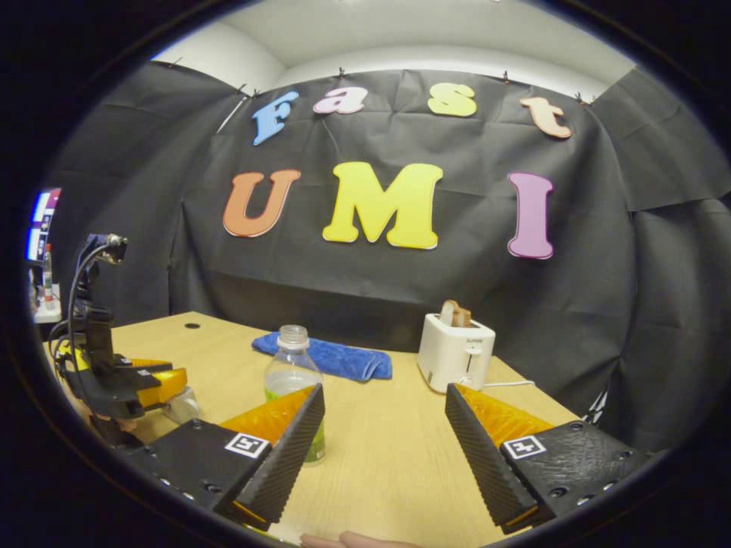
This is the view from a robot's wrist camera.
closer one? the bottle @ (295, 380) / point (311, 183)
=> bottle @ (295, 380)
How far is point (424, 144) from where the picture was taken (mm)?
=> 715
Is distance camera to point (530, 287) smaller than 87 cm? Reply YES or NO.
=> YES
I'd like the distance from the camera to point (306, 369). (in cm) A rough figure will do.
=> 22
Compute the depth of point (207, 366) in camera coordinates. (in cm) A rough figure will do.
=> 43
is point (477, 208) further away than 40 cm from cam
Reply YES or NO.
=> YES
